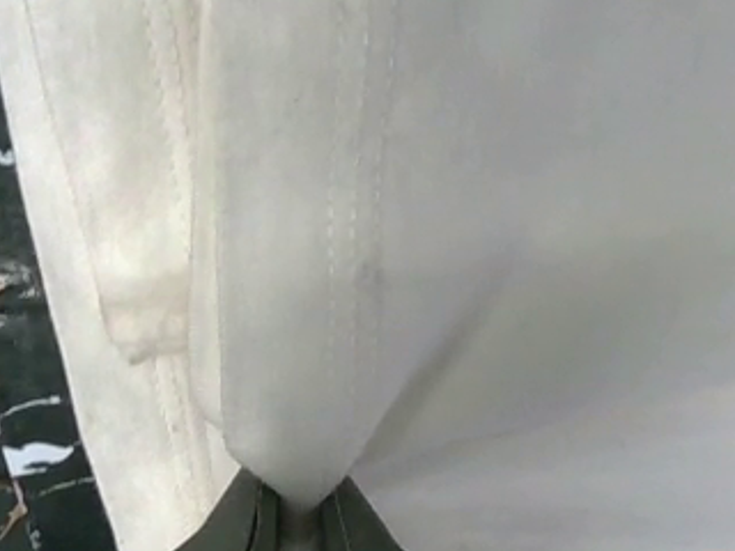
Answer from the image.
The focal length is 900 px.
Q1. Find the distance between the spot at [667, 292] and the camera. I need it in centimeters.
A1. Around 14 centimeters

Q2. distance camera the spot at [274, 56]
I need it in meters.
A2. Around 0.12 meters

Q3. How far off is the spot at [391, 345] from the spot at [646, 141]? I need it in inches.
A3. Around 2 inches

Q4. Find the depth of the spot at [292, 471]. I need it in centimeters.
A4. Around 14 centimeters

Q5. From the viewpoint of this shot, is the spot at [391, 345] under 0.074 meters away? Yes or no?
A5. No

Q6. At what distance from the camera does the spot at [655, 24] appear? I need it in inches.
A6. Around 5 inches

